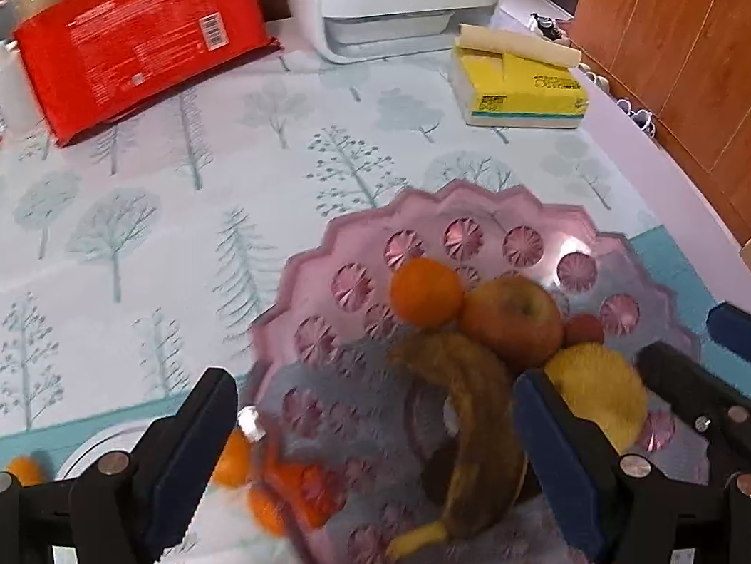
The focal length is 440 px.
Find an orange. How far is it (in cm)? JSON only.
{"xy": [425, 291], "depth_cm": 25.4}
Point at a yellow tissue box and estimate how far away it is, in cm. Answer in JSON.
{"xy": [504, 88], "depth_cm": 39.7}
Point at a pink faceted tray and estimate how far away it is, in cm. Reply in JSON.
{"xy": [326, 391], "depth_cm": 24.5}
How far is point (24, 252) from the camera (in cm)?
33.0
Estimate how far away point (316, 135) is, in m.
0.417
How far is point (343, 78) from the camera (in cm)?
47.6
